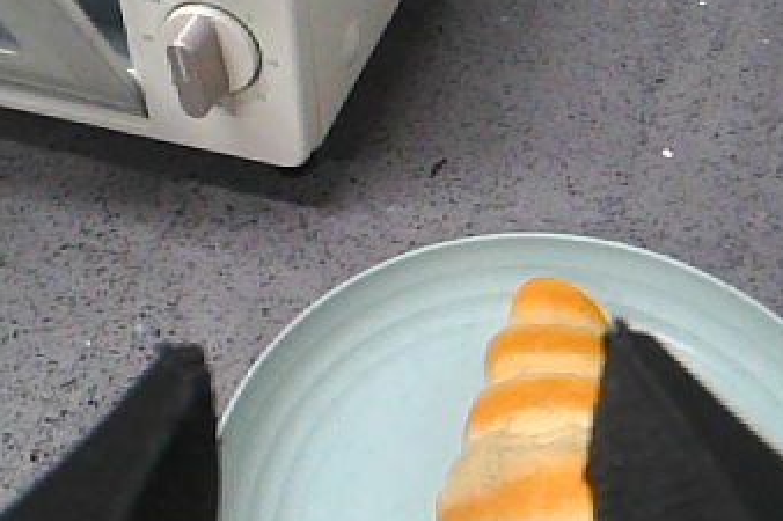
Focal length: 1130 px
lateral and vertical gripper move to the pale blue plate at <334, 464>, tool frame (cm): left by 2.2, down by 15.0
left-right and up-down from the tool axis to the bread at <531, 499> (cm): right by 3.2, down by 12.9
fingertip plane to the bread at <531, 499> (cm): 14.5
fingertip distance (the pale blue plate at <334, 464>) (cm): 24.2
